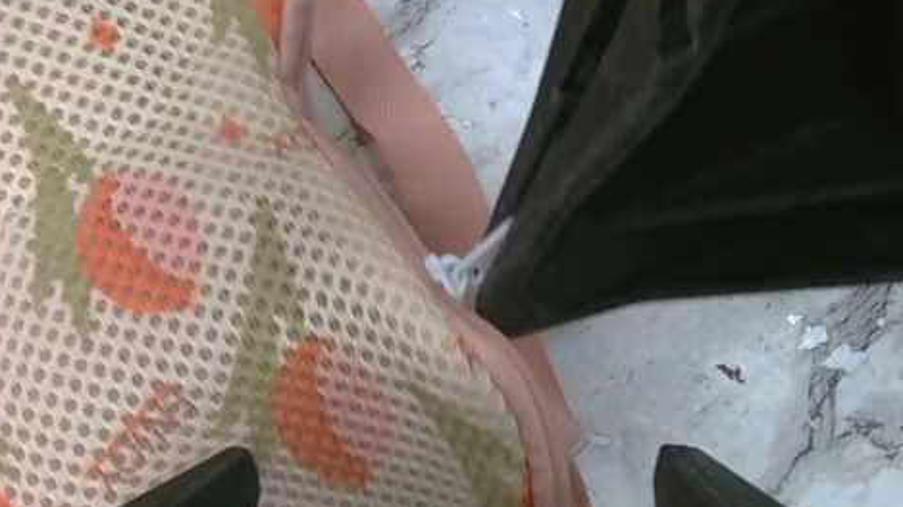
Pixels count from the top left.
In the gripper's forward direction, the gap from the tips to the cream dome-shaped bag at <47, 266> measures 26 mm.
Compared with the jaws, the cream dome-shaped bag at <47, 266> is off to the left.
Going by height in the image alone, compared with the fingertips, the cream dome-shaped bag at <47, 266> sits higher.
